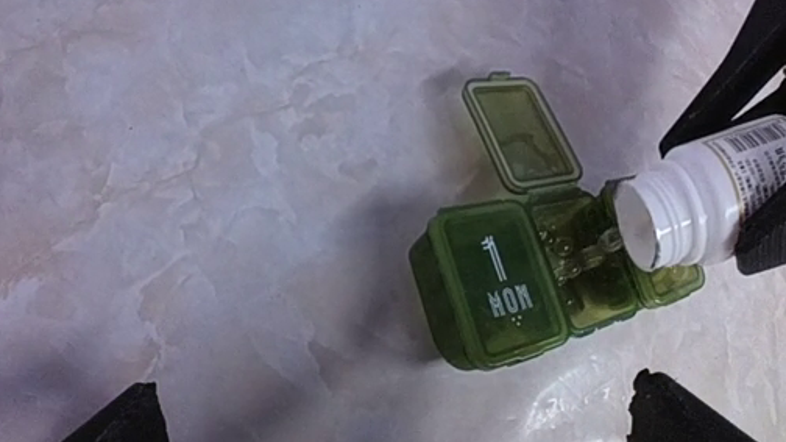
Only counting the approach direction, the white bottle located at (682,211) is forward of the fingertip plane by 36mm.
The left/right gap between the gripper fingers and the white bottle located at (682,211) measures 68mm to the right.
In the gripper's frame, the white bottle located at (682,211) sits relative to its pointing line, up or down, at 21mm up.
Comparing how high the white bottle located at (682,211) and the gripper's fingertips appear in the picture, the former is higher.
